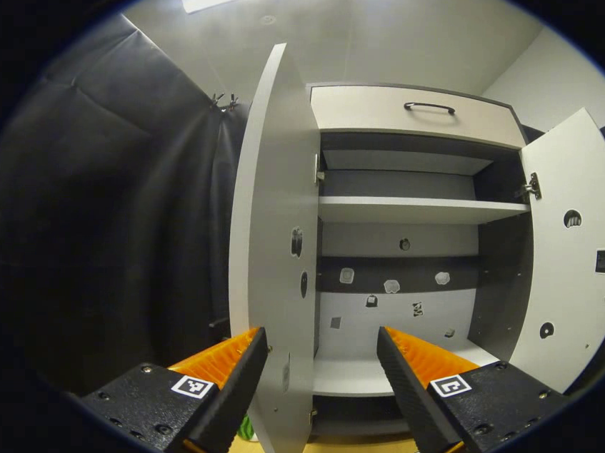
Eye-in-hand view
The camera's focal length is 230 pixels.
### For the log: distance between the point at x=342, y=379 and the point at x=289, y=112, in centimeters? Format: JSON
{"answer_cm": 66.4}

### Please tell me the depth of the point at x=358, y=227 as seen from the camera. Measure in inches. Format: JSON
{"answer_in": 26.0}

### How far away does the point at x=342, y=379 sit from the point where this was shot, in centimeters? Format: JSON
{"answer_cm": 46.9}

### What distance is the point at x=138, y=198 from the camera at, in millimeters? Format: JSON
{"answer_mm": 538}

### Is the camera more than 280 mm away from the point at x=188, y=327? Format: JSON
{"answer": true}

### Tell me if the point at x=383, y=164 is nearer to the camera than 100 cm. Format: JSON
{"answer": true}

